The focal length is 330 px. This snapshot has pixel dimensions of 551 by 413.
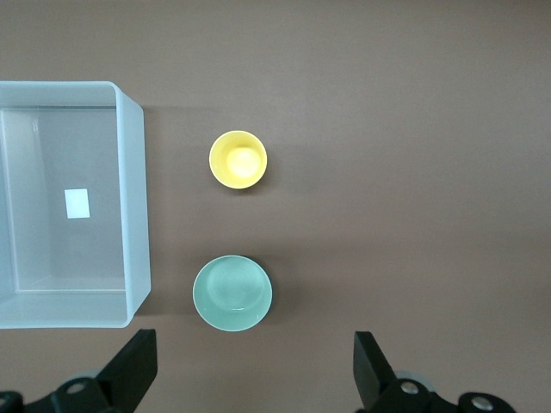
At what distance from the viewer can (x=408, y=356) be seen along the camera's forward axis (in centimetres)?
58.4

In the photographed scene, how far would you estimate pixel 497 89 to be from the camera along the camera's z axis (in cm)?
53.2

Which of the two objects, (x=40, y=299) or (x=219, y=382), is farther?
(x=219, y=382)

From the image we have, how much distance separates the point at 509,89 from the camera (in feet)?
1.748

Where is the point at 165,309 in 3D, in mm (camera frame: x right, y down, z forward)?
(-192, 169, 566)

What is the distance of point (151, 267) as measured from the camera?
55.6 centimetres

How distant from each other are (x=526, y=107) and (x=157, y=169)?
60.6 cm

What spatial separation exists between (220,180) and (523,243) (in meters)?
0.518

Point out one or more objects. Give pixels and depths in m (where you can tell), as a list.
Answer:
- clear plastic bin (133, 198)
- yellow cup (238, 158): 0.531 m

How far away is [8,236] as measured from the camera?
1.757 ft

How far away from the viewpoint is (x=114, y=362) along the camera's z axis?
0.389 ft

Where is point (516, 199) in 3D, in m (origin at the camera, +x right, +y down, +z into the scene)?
(0.401, -0.019, 0.555)

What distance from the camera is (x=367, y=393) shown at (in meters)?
0.125

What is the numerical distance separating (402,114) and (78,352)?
0.674m

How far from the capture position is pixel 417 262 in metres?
0.565

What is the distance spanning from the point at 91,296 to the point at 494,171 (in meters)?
0.696
